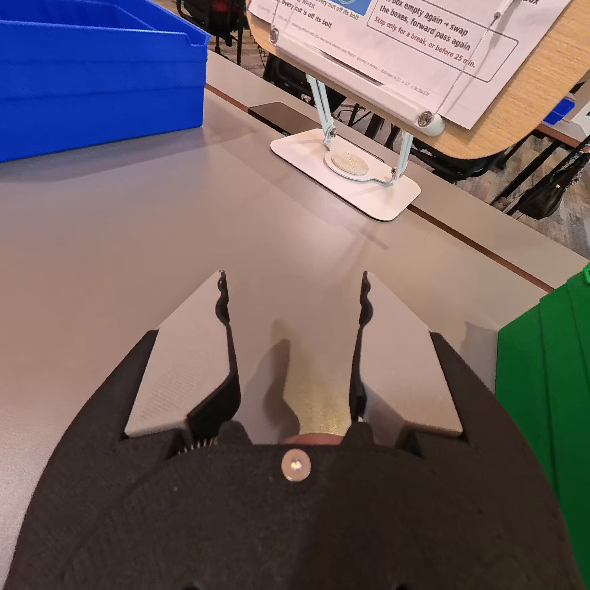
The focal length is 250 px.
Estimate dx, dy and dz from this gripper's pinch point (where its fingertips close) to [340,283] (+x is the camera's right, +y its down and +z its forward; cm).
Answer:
(4.8, 0.3, 10.3)

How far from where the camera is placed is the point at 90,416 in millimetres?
62

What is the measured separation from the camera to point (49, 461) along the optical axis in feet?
0.176

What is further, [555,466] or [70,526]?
[555,466]

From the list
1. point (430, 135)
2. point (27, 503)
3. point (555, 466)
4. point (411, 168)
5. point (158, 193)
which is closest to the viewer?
point (27, 503)

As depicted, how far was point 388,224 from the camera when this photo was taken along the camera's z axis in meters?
0.343

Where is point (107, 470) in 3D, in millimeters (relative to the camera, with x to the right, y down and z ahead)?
(-39, 37, 52)

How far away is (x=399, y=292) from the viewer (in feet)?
0.883

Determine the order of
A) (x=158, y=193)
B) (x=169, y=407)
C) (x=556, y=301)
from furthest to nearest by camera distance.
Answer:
(x=158, y=193)
(x=556, y=301)
(x=169, y=407)

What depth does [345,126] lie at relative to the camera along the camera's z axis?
20.41 inches

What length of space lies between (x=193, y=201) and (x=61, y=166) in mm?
135

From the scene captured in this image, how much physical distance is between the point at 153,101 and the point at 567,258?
65.4 cm

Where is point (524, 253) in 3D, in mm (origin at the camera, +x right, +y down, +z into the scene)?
(357, -65, 385)

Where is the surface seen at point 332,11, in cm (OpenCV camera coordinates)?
(3.7, -28.0, 24.4)

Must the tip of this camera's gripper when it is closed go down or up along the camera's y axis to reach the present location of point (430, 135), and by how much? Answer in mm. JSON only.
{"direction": "up", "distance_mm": 138}

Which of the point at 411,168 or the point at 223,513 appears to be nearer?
the point at 223,513

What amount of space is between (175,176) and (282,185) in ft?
0.430

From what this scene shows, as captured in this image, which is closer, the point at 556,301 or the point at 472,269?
the point at 556,301

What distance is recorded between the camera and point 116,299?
0.190 m

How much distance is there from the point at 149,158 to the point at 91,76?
3.08 inches

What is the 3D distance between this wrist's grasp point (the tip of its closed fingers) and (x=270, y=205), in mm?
180

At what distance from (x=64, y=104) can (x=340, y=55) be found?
0.912ft

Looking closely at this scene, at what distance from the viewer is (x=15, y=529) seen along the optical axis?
115 millimetres

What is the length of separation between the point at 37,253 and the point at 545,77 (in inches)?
16.47

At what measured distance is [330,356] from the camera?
20.5 cm

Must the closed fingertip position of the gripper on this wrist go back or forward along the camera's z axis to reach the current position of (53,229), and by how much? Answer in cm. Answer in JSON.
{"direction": "forward", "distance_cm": 5.9}

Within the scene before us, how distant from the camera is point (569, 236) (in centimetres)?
240.1
